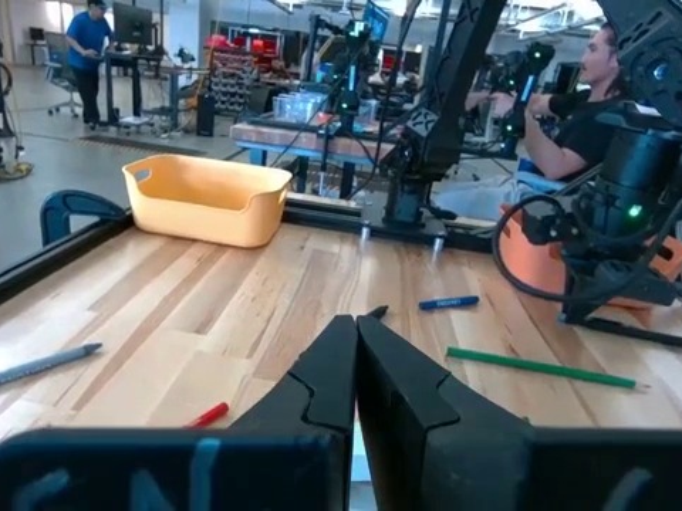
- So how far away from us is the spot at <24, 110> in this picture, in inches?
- 169.5 inches
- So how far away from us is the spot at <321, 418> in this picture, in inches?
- 2.4 inches
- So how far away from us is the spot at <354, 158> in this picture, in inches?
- 67.3 inches
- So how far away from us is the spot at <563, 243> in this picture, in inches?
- 18.6 inches
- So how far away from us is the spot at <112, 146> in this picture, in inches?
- 181.1 inches
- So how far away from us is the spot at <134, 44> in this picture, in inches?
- 163.8 inches
